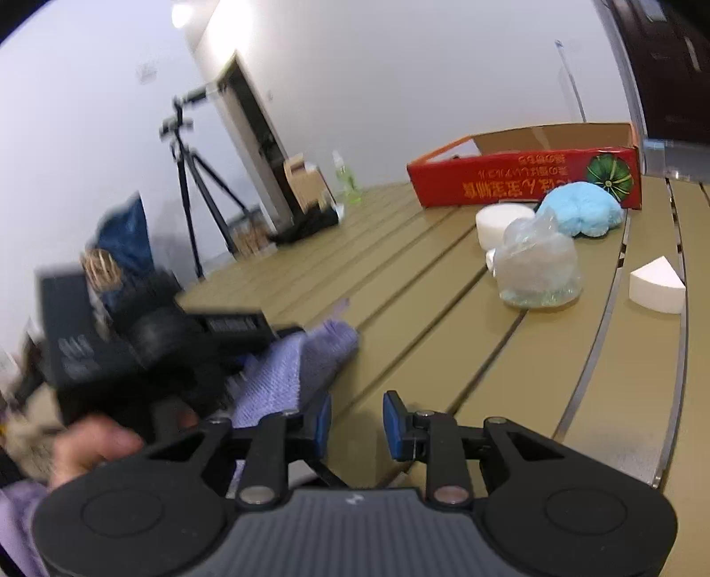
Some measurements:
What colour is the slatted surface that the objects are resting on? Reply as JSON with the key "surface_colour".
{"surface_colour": "tan"}
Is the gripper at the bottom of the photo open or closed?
The gripper is open, with a gap between its two fingers.
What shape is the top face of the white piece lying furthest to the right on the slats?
Roughly triangular, like a wedge
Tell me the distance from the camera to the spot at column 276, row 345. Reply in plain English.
Estimated at 20.2 centimeters.
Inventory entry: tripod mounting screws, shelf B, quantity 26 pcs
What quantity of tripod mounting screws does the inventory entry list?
The entry lists 26 pcs of tripod mounting screws.
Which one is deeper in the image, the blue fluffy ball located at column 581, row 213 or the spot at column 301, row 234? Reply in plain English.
The spot at column 301, row 234 sits farther back.
